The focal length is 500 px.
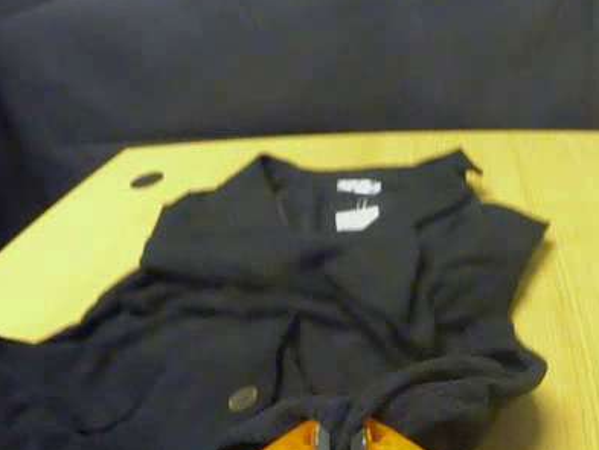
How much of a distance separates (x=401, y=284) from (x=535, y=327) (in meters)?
0.114

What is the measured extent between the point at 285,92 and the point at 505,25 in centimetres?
38.8

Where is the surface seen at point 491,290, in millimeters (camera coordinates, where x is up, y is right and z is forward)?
(-56, 151, 372)

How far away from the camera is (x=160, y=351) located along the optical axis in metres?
0.377

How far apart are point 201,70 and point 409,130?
0.384 meters

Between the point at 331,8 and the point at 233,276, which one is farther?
the point at 331,8

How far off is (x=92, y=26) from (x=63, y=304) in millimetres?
659

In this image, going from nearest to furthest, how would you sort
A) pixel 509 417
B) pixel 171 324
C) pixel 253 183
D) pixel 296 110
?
pixel 509 417 < pixel 171 324 < pixel 253 183 < pixel 296 110

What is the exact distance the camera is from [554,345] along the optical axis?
0.330 meters

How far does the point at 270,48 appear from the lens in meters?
0.805

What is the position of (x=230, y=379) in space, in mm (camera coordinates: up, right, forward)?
(-122, -49, 339)

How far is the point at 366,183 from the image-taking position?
24.25 inches

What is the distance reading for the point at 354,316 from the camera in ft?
1.226

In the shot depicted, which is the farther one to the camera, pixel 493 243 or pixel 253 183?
pixel 253 183

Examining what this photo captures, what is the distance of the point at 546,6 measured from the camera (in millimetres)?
653

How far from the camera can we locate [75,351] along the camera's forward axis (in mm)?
374

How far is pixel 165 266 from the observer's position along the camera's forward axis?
44.6 cm

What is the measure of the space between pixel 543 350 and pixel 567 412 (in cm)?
6.7

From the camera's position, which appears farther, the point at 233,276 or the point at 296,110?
the point at 296,110

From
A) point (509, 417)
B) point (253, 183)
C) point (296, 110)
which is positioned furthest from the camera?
point (296, 110)

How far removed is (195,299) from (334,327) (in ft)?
0.410

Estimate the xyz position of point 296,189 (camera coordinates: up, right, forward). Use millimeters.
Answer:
(52, -4, 642)

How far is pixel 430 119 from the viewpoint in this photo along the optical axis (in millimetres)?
807
